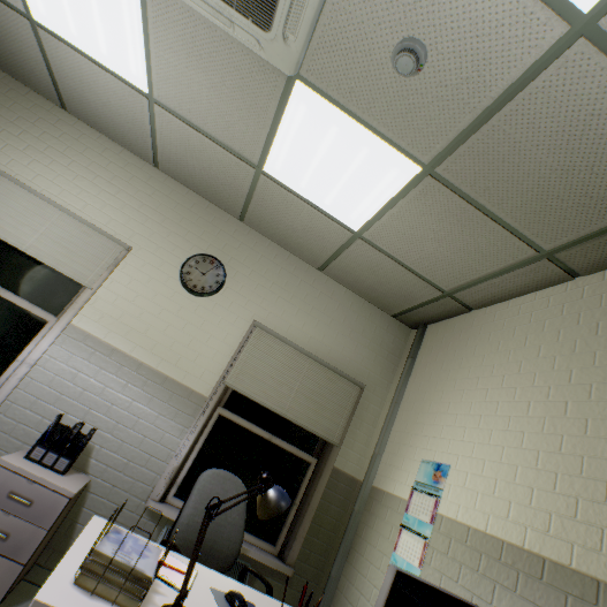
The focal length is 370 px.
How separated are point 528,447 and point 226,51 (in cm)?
298

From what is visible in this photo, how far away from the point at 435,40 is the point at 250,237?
266 centimetres

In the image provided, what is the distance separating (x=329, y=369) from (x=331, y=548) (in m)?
1.58

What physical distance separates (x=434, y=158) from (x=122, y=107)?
106 inches

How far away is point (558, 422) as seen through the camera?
2077 mm

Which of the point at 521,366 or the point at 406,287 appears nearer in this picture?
the point at 521,366

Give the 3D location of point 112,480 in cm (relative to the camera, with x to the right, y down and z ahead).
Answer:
(-151, 140, 308)

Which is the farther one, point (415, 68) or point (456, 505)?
point (456, 505)

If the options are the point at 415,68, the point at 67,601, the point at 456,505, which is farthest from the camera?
the point at 456,505

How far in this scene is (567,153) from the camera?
1780 mm

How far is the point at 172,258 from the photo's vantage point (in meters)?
3.64

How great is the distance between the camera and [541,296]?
268 centimetres

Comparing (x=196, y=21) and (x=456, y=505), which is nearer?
(x=196, y=21)

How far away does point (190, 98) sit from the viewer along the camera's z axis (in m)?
2.68

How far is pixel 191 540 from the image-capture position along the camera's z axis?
241cm

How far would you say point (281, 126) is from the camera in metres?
2.50

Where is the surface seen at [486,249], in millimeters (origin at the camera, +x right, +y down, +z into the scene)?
(1334, -400, 2613)

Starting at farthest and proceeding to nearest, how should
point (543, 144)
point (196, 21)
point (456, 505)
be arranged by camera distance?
point (456, 505) > point (196, 21) > point (543, 144)

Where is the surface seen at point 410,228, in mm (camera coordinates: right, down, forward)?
(833, -588, 2797)

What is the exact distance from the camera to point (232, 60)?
7.28 feet

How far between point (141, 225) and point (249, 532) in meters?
3.01

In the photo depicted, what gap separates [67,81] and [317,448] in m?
4.11

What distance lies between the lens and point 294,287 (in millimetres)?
3963
